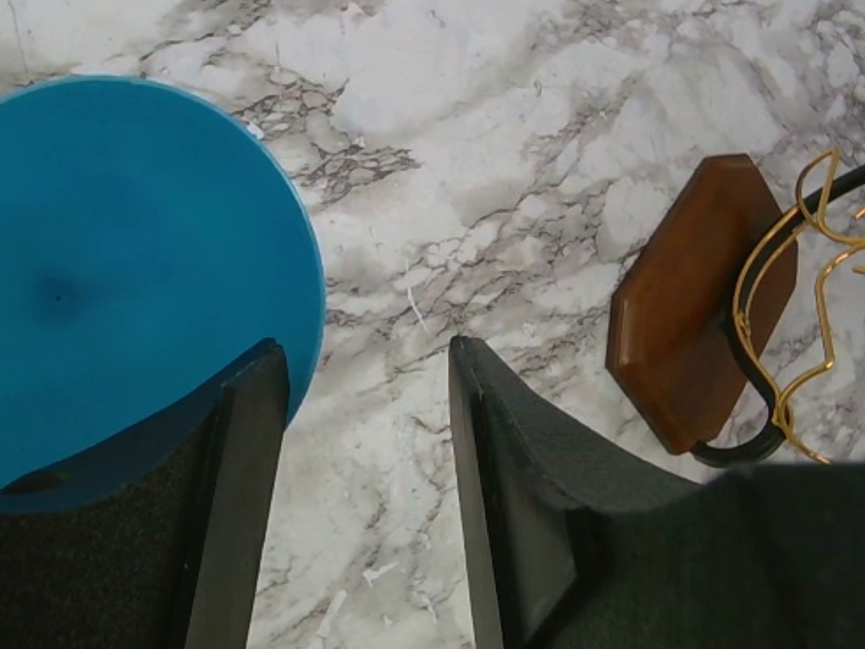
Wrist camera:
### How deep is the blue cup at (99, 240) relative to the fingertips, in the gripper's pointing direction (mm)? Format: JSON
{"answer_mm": 44}

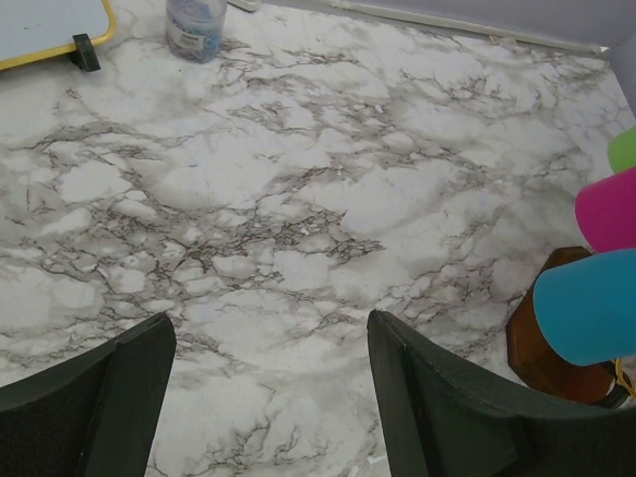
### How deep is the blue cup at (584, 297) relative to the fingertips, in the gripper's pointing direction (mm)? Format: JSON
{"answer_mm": 101}

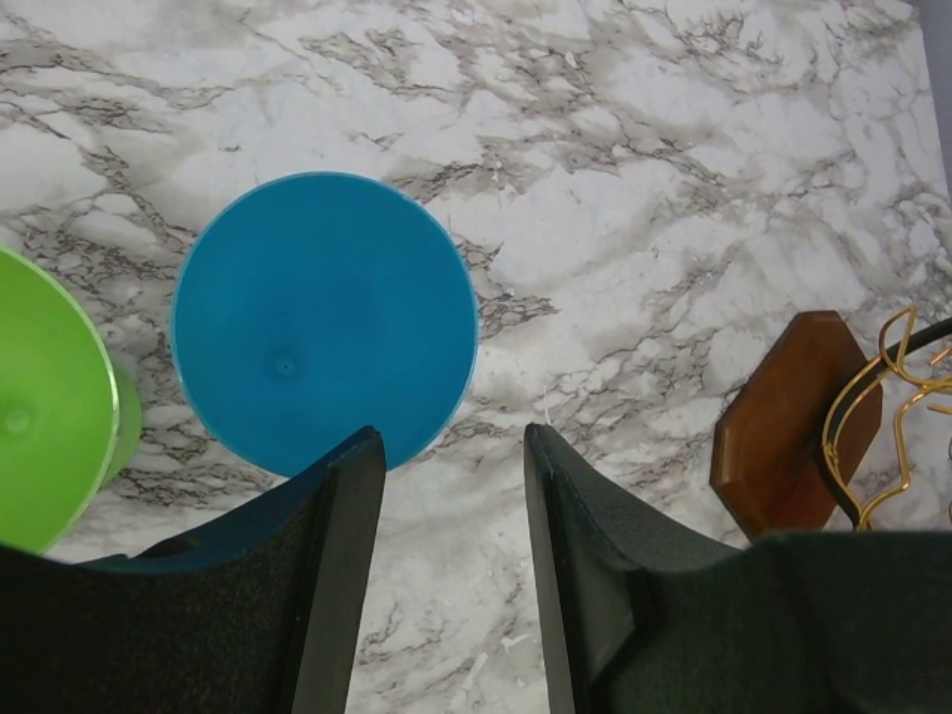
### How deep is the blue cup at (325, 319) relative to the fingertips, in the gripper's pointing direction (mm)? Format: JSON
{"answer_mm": 64}

